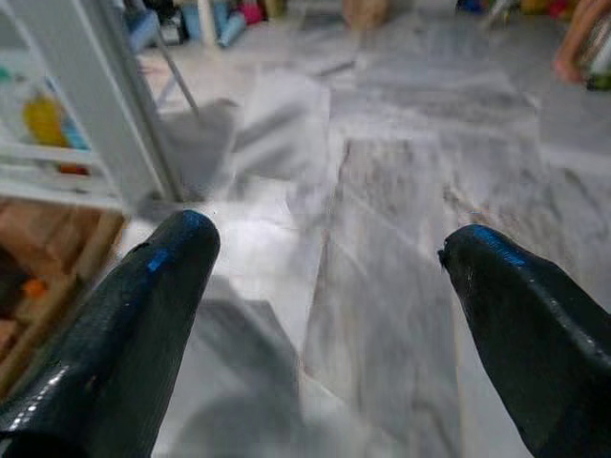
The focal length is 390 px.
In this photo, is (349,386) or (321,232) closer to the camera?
(349,386)

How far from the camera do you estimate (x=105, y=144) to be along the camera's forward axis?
0.868 meters

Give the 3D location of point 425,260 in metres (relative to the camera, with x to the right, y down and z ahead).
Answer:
(0.298, 0.089, 0.968)

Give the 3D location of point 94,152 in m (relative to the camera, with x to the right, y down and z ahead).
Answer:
(-0.469, -0.162, 0.847)

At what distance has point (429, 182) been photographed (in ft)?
3.810

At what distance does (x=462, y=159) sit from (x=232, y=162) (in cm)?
74.0

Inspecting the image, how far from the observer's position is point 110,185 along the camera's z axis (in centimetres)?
89.6

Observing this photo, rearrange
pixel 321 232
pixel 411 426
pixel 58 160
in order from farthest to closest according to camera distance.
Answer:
pixel 321 232, pixel 58 160, pixel 411 426

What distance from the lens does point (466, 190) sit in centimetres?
113.2

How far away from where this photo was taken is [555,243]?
38.80 inches

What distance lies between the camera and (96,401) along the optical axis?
16.0 centimetres

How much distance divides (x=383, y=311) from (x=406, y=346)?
93 mm

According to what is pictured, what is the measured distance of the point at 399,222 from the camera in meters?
1.057

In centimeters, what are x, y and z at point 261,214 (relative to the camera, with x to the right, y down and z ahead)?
(-12.9, -3.2, 110.1)

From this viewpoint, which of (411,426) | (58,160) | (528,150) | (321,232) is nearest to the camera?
(411,426)

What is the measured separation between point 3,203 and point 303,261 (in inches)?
27.36

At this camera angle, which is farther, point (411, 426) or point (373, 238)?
point (373, 238)

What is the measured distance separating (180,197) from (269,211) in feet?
0.918

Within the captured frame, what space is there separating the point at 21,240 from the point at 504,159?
4.393 feet

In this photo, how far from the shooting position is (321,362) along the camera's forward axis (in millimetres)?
816

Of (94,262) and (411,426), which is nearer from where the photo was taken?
(411,426)

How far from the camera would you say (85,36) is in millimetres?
823

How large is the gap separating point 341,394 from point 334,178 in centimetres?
63.9
